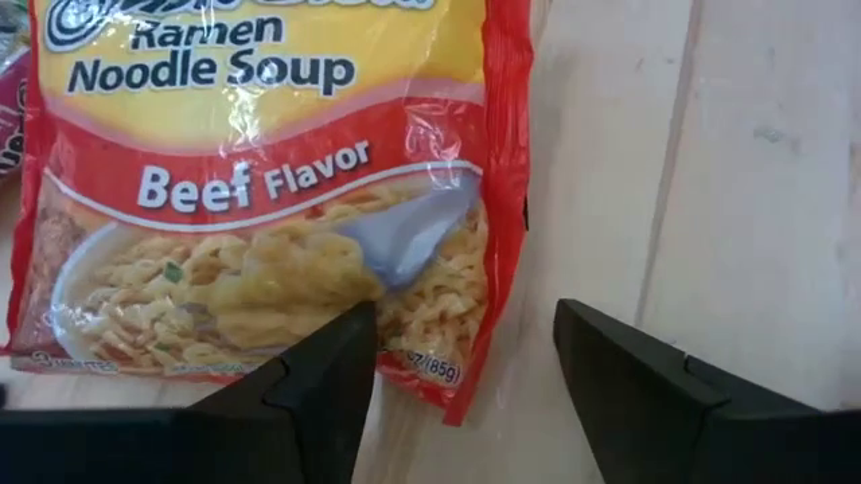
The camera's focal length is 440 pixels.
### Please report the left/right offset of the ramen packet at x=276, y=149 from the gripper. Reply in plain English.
0.044 m left to line up with the ramen packet at x=276, y=149.

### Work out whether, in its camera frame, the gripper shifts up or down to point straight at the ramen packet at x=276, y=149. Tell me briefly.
Up, in the camera frame.

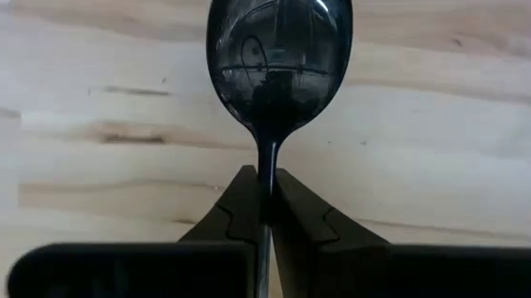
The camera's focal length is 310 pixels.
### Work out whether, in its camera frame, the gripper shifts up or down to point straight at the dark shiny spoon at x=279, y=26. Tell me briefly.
Up, in the camera frame.

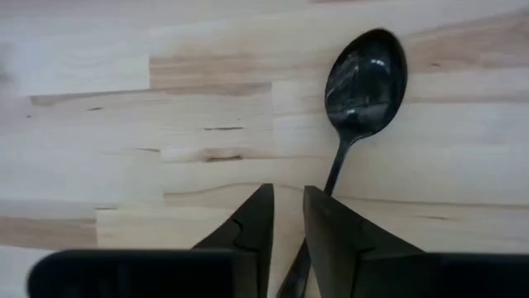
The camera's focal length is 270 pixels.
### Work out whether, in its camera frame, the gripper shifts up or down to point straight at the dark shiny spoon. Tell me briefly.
Up, in the camera frame.

